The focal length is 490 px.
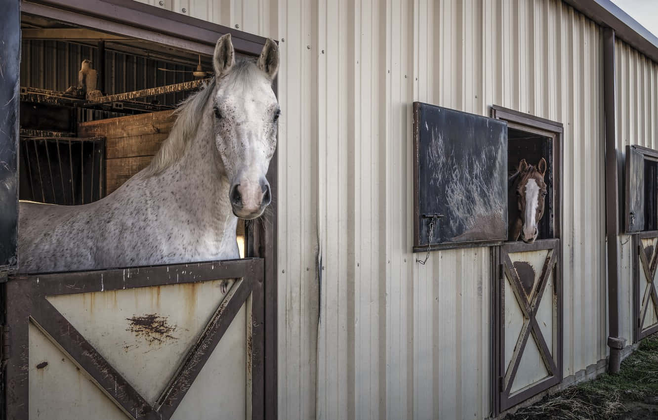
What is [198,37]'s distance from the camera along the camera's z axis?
198 cm

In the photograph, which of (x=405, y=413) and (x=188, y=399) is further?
(x=405, y=413)

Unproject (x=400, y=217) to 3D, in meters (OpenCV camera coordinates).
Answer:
(0.42, 0.04, 2.92)

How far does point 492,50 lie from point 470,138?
865 mm

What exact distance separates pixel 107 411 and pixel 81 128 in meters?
2.60

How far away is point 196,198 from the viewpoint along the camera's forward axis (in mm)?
2094

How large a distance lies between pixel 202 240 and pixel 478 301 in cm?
222

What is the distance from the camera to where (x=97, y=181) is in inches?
142

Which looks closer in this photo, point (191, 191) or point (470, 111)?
point (191, 191)

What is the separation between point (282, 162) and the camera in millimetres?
2316

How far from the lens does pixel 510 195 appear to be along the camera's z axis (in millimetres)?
4629

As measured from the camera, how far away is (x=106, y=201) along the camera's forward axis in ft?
7.45

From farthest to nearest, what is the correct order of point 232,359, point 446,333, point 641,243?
point 641,243 → point 446,333 → point 232,359

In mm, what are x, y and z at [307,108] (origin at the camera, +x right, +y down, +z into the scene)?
(-106, -502, 2430)

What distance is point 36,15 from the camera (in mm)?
1581

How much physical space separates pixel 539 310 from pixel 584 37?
111 inches

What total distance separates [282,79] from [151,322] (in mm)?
1226

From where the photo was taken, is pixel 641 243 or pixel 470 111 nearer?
pixel 470 111

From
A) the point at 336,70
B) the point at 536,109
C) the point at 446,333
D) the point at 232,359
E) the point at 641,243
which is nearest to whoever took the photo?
the point at 232,359

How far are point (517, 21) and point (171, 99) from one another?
4.36 meters

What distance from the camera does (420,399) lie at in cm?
306

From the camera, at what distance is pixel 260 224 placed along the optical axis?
2.21 meters

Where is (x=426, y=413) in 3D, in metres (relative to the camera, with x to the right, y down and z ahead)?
(0.62, 1.29, 3.11)
